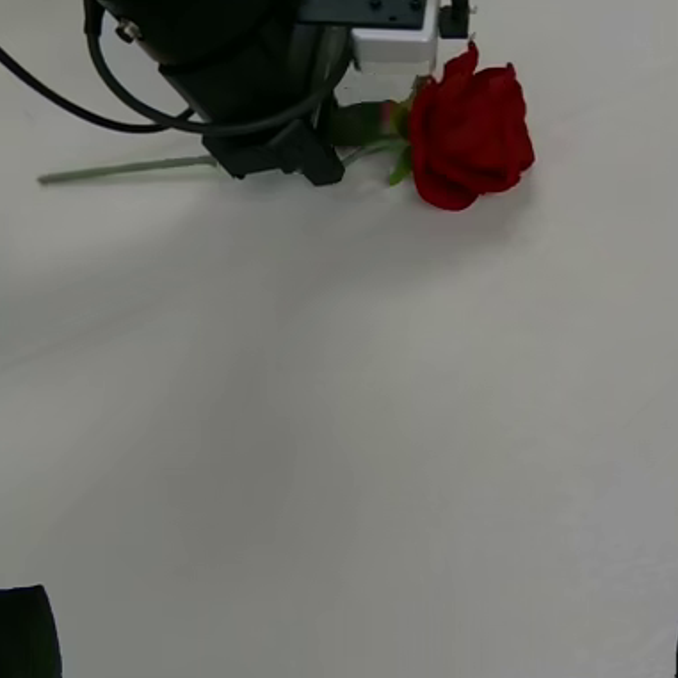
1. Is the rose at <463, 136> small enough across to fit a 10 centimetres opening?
Yes
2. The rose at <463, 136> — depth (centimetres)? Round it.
37 centimetres
